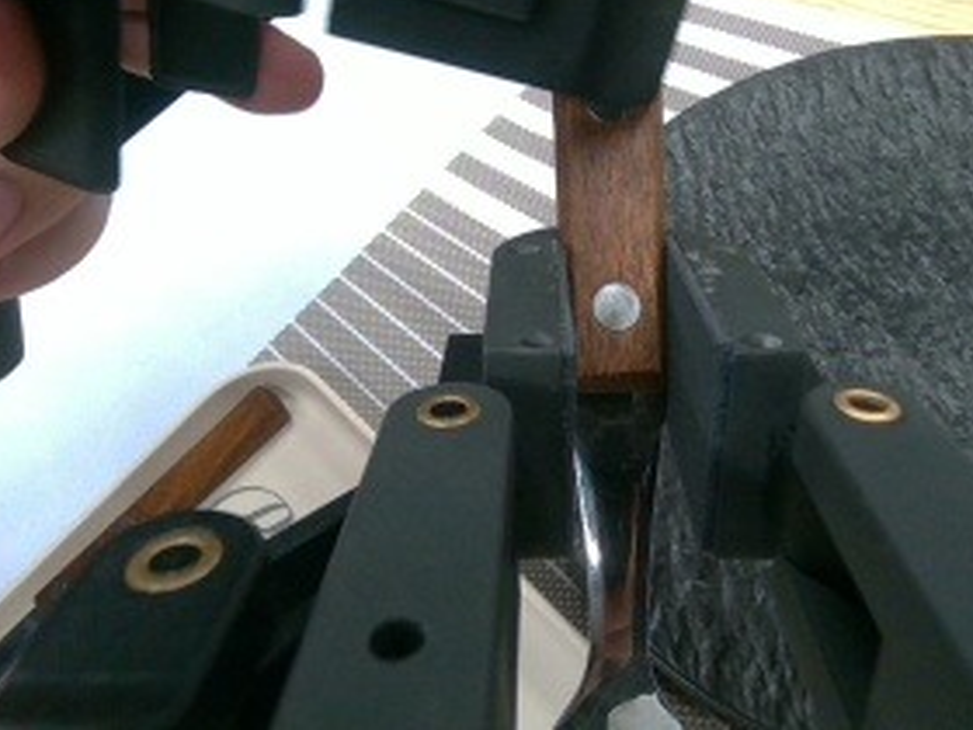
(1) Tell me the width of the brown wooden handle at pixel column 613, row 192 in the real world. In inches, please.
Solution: approximately 0.4 in
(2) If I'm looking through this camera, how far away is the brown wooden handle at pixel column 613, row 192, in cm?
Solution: approximately 8.6 cm
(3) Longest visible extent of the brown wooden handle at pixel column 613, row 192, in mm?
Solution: approximately 30 mm
